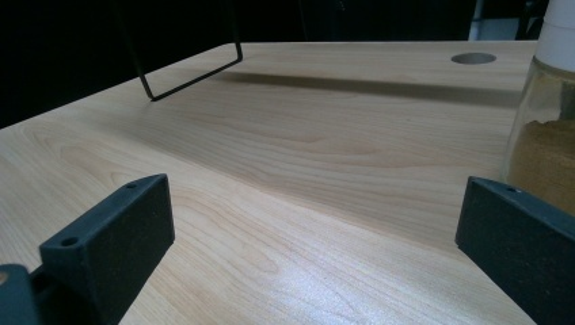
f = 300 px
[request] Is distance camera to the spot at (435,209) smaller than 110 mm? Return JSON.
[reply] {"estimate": false}
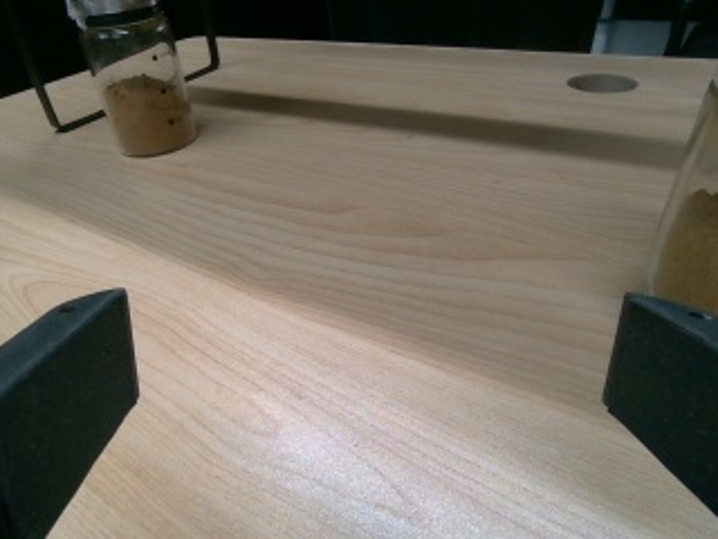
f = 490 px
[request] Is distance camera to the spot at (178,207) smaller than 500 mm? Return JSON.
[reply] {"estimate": true}
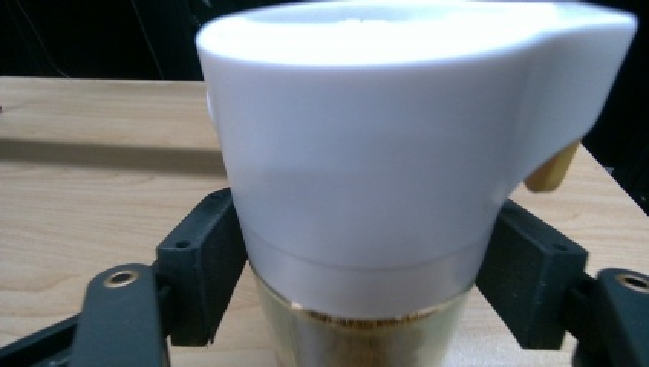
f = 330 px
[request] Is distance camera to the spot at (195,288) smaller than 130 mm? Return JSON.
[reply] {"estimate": true}
